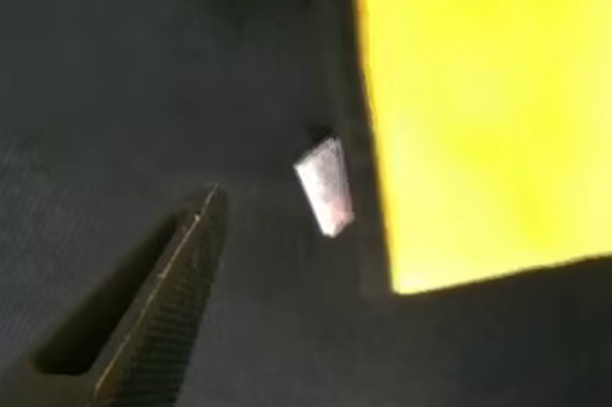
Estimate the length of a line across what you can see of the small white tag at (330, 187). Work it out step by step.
Physical size: about 2.5 cm
Edges: (313, 147), (346, 225)
Size in pixels = sqrt((346 - 313)^2 + (225 - 147)^2) = 85 px
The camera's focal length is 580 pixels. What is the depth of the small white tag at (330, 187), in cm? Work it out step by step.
Depth = focal length * physical size / size in pixels = 580 * 2.5 / 85 = 17.1 cm
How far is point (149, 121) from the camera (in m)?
0.153
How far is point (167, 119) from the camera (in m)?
0.154
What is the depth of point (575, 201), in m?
0.171
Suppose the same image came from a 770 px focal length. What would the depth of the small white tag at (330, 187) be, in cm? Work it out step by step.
Depth = focal length * physical size / size in pixels = 770 * 2.5 / 85 = 22.6 cm
